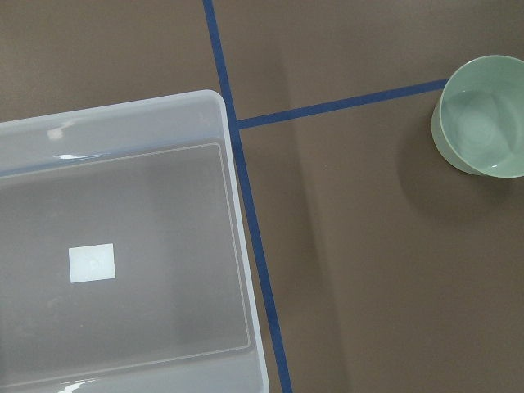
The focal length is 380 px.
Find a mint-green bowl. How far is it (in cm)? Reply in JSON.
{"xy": [483, 117], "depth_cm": 39.9}
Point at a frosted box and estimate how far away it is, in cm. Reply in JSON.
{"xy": [206, 188], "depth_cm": 38.9}
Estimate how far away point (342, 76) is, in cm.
40.3
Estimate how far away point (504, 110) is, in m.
0.400
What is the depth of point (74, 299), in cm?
37.7
